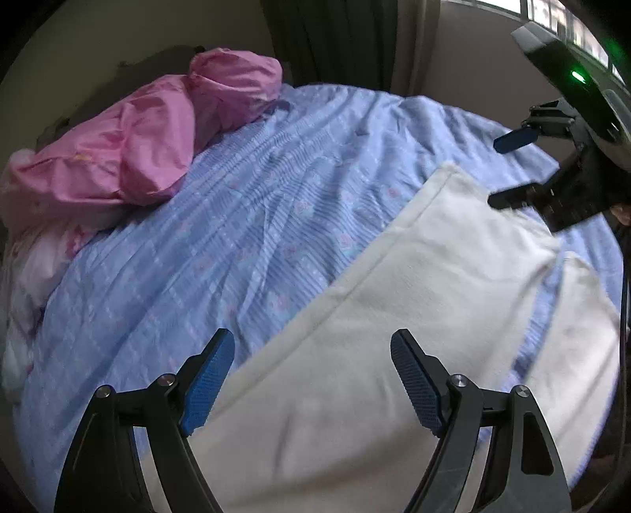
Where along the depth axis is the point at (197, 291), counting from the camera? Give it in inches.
10.8

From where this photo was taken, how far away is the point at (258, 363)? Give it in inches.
8.6

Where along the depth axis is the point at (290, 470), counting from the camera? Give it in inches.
6.3

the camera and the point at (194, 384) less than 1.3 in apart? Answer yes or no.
No.

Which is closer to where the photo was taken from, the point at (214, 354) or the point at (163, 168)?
point at (214, 354)

